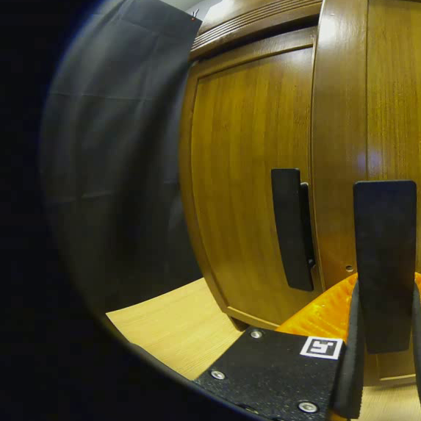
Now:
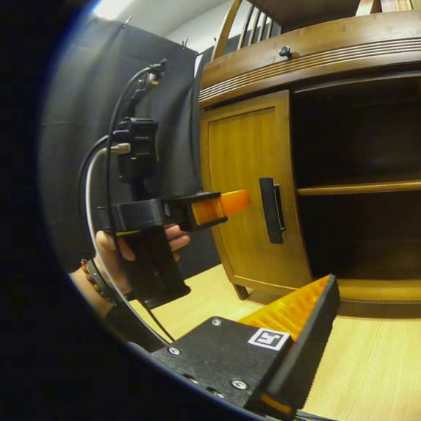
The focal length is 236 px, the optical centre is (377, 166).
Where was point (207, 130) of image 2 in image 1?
[194, 90]
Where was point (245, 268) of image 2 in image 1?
[242, 302]
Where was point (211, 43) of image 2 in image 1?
[224, 14]
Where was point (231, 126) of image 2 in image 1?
[231, 82]
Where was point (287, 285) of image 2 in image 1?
hidden
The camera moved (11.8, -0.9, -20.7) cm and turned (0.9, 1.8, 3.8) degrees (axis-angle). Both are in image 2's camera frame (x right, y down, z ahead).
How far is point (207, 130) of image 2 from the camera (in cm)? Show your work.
Match in image 1: (194, 90)
Lens distortion: too large to triangulate
Depth by eye ~ 46.9 cm
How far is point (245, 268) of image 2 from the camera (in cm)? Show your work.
Match in image 1: (242, 302)
Lens distortion: too large to triangulate
Depth by eye ~ 49.5 cm
